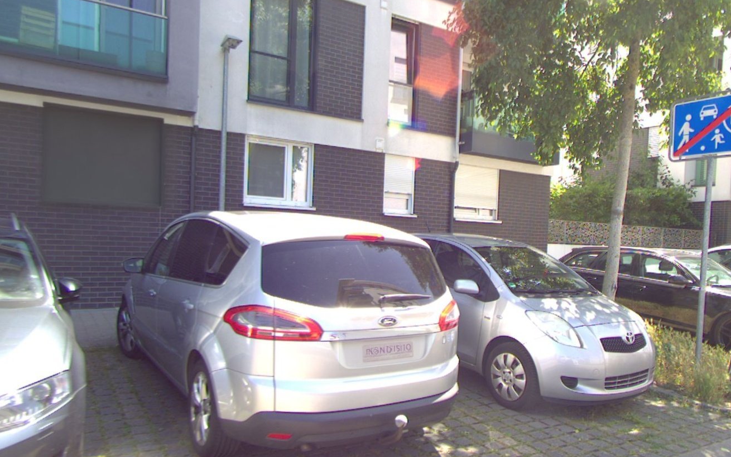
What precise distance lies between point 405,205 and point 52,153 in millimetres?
6800

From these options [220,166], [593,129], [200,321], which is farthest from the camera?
[220,166]

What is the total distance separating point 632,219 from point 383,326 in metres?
17.0

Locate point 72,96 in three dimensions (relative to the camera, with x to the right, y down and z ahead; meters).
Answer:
(-4.59, -1.98, 8.92)

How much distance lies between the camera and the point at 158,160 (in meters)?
9.65

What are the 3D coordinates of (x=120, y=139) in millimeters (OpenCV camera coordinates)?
(-4184, -1455, 9679)

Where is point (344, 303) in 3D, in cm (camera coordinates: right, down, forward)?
(-13, 43, 326)

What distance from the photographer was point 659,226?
2092 centimetres

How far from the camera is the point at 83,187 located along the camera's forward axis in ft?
30.2

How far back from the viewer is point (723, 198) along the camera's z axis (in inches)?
747

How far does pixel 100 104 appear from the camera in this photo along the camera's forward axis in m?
9.13

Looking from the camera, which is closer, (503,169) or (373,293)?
(373,293)

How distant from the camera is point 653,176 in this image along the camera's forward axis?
20.5 metres

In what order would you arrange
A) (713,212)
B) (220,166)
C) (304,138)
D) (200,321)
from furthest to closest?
(713,212) > (304,138) > (220,166) > (200,321)

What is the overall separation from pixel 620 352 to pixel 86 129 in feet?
28.6

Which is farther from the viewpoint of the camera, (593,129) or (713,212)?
(713,212)

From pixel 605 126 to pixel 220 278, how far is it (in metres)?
6.66

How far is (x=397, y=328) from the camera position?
139 inches

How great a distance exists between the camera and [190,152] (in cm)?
978

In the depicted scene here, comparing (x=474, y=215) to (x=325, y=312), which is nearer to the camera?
(x=325, y=312)

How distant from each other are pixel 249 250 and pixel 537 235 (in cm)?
1210

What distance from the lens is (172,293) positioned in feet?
13.5

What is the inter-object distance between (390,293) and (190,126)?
721 centimetres
